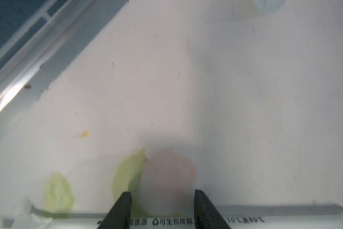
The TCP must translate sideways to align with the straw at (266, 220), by 7 cm to the right.
